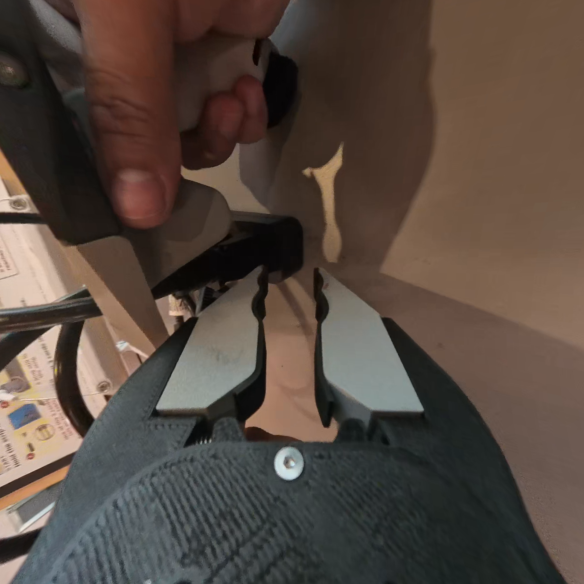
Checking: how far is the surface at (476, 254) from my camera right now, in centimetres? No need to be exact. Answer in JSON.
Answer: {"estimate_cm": 11}
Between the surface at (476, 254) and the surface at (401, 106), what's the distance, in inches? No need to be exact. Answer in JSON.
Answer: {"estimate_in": 3}
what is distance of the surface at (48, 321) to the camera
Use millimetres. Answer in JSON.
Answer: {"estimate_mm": 88}
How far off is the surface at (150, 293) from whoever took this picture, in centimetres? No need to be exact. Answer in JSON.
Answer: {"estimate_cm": 9}
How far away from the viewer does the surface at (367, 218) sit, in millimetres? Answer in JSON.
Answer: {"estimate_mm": 133}
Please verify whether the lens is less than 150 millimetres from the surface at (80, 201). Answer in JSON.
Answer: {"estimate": true}
